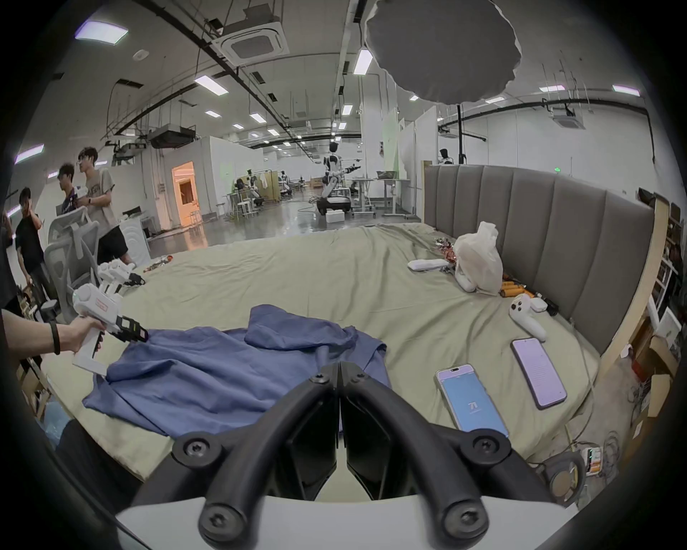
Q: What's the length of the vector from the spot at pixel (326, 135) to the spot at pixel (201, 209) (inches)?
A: approx 203.8 in
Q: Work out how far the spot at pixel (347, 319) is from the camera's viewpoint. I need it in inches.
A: About 17.1 in.
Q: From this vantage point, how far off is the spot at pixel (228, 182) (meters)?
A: Estimated at 6.055 m.
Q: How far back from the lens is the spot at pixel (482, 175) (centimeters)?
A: It's roughly 58.4 cm from the lens.
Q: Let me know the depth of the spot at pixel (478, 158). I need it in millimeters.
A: Somewhere near 6580 mm.
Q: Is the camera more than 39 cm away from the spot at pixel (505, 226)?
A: Yep
